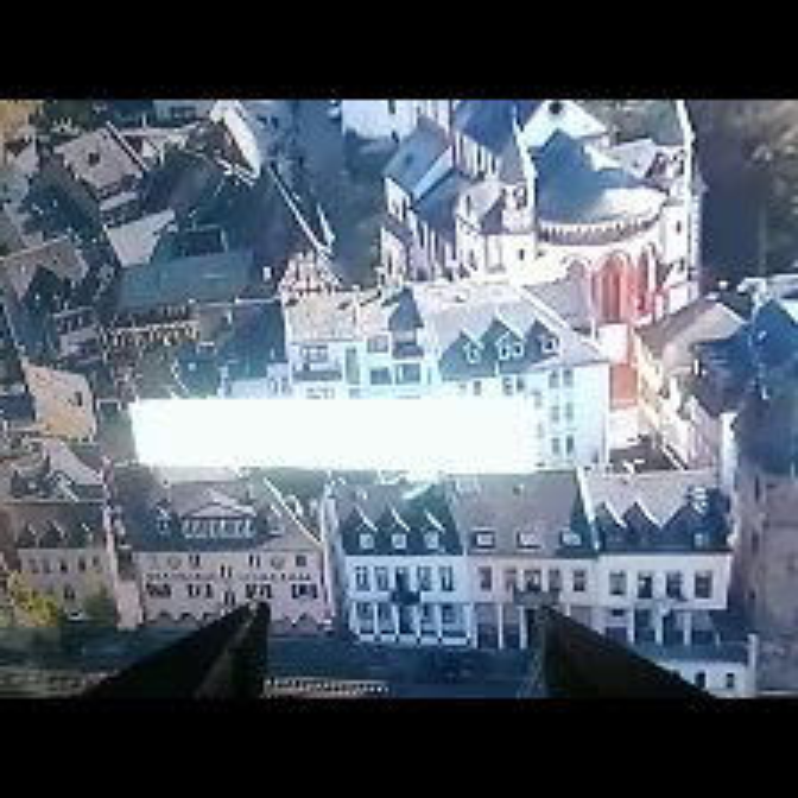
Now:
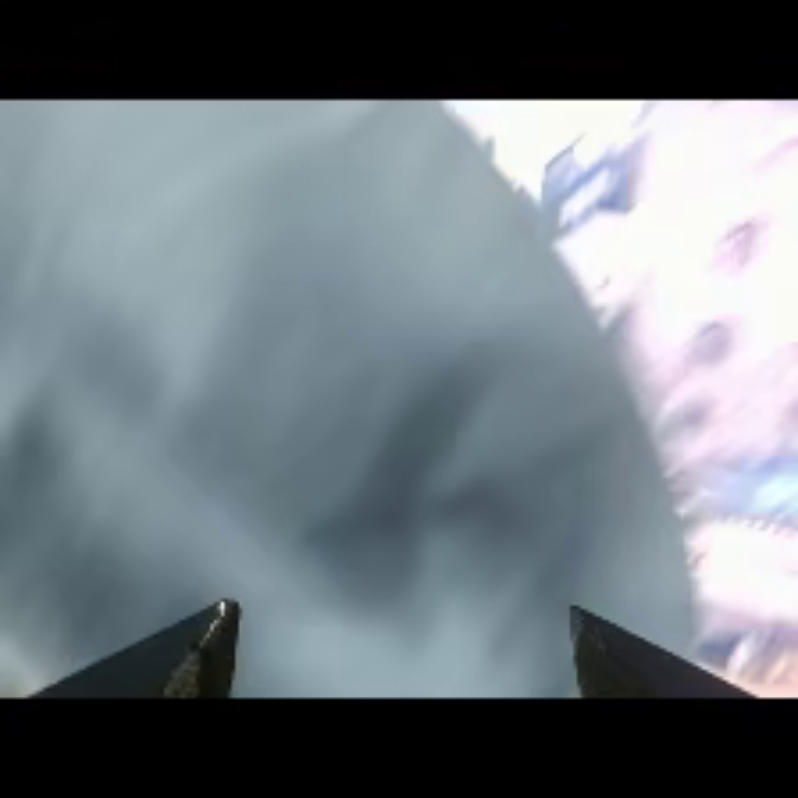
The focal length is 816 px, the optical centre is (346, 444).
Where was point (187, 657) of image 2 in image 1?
on the gripper
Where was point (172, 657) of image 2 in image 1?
on the gripper
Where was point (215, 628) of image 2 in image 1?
on the gripper
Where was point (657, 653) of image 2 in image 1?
on the gripper
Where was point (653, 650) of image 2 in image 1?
on the gripper
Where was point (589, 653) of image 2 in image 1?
on the gripper
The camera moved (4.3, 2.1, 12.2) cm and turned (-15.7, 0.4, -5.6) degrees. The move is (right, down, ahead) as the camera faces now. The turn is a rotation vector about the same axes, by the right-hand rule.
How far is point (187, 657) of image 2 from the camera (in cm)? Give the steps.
In image 1: it moves with the camera, so can't triangulate
Estimated depth ≈ 16.0 cm
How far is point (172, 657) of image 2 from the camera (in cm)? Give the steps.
In image 1: it moves with the camera, so can't triangulate
Estimated depth ≈ 15.5 cm
